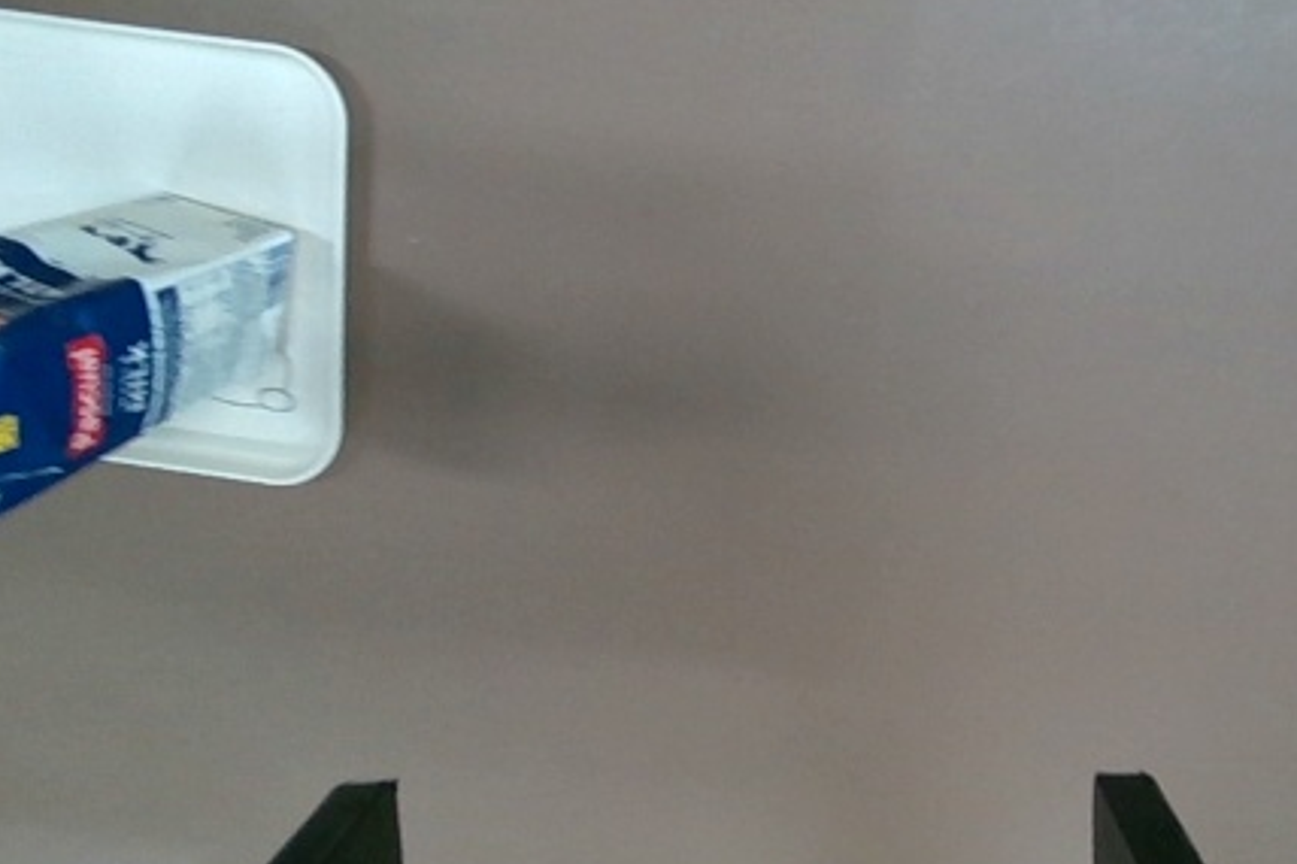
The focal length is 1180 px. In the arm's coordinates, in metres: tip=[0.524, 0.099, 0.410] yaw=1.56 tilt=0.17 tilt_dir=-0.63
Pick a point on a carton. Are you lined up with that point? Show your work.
Carton: pixel (62, 368)
Where the gripper would land: (876, 280)
Gap right in the picture ≈ -0.290 m
Gap up in the picture ≈ -0.005 m
Picture right, in the arm's axes = (cos(yaw), sin(yaw)) = (cos(1.56), sin(1.56)) = (0.011, 1.000)
Picture up, in the arm's axes = (-sin(yaw), cos(yaw)) = (-1.000, 0.011)
Move = gap right * picture right + gap up * picture up = -0.290 * (0.011, 1.000) + (-0.005) * (-1.000, 0.011) = (0.002, -0.290) m
Target = tip + move = (0.524, 0.099) + (0.002, -0.290) = (0.526, -0.191) m
Length of the move = sqrt(0.002^2 + (-0.290)^2) = 0.290 m
Lined up (within 0.02 m)? 0.290 >= 0.02, so no
